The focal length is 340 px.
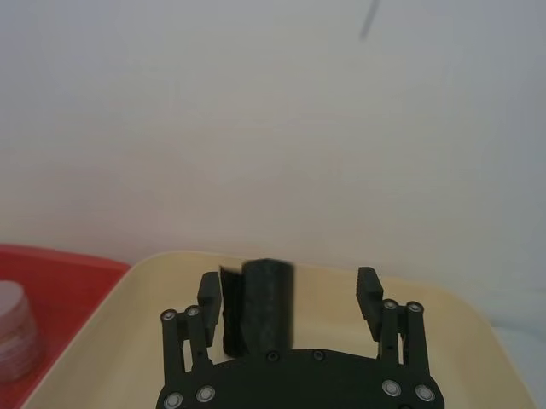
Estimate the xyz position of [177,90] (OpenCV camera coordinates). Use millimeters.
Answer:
(-96, -113, 331)

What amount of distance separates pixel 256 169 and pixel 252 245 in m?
0.100

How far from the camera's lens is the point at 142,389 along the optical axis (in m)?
0.290

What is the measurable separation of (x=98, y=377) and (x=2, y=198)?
281 millimetres

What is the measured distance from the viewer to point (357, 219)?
377 mm

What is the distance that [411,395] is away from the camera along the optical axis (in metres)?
0.098

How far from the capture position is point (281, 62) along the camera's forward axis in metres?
0.305

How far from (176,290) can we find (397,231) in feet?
0.842

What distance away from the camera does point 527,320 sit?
372mm

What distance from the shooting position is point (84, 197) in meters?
0.403

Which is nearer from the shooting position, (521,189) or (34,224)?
(521,189)

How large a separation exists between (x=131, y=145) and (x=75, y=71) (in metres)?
0.088

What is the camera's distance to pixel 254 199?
0.382 metres

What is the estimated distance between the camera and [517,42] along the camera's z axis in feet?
0.876

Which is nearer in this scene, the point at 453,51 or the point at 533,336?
the point at 453,51

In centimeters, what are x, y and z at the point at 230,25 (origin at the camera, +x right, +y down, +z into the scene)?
(-3.9, -15.9, 29.6)

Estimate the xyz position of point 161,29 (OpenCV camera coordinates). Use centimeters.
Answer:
(-10.3, -16.1, 30.4)

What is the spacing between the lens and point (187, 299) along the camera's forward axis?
0.377m

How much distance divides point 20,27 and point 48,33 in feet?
0.088

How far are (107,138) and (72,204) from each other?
0.108 m
